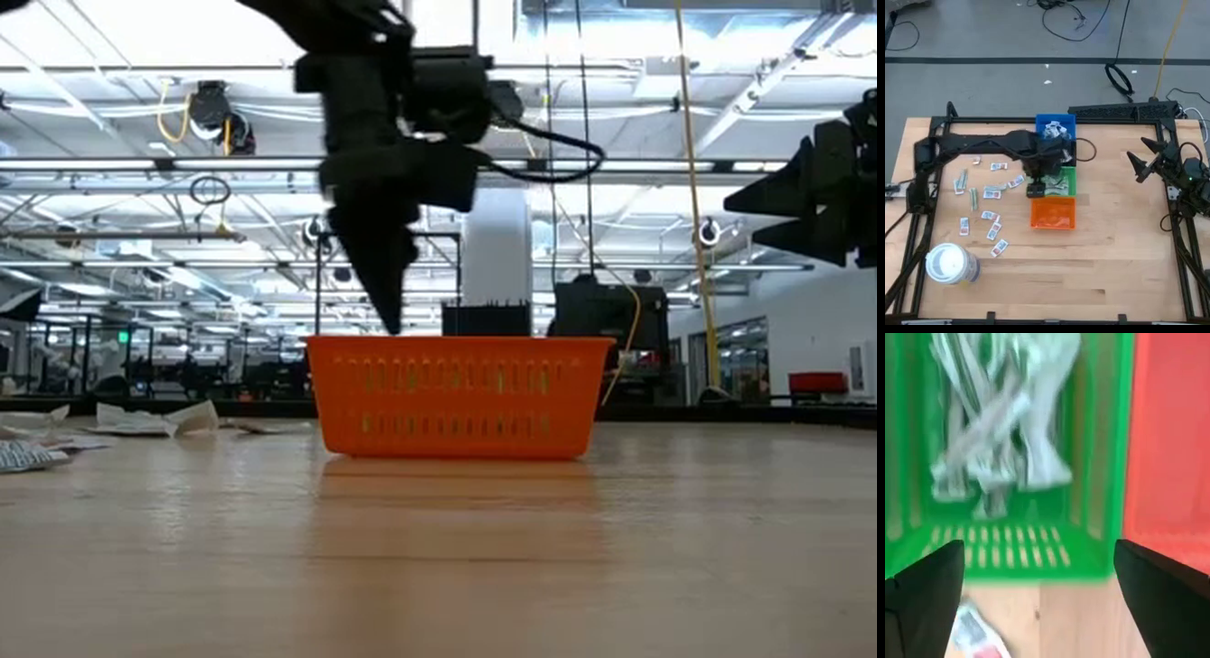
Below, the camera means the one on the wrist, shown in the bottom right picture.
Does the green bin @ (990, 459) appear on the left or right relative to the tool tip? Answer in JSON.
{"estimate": "left"}
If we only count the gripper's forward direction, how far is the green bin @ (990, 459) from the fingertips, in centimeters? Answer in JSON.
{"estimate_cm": 5.1}
